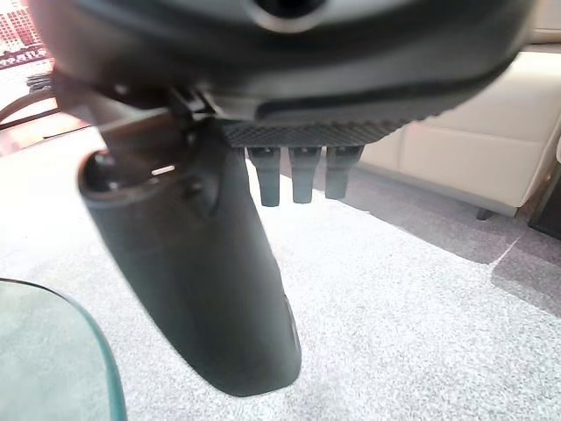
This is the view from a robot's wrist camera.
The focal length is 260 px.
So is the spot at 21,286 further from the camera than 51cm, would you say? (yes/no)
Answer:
no
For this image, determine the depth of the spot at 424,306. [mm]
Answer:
522mm
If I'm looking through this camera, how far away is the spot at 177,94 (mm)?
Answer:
52mm
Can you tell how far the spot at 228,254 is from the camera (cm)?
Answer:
6.6cm
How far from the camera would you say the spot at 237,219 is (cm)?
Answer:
6.6cm
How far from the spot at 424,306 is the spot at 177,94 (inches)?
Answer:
23.5in
